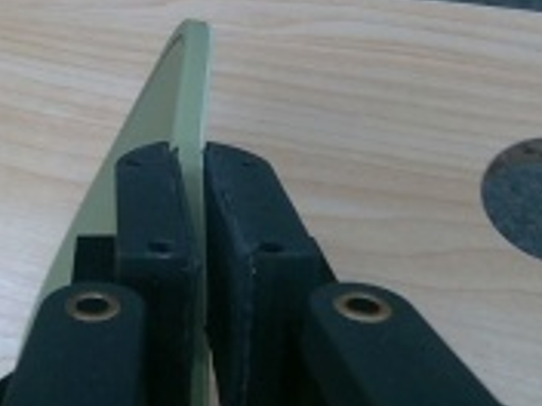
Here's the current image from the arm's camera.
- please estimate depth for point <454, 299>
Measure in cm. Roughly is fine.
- Approximately 24 centimeters.
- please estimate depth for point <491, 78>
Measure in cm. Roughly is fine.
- Approximately 28 centimeters.
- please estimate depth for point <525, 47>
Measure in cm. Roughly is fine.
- Approximately 28 centimeters.
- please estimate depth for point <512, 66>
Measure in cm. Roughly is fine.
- Approximately 28 centimeters.
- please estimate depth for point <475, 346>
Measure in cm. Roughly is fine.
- Approximately 23 centimeters.
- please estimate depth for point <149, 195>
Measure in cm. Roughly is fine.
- Approximately 9 centimeters.
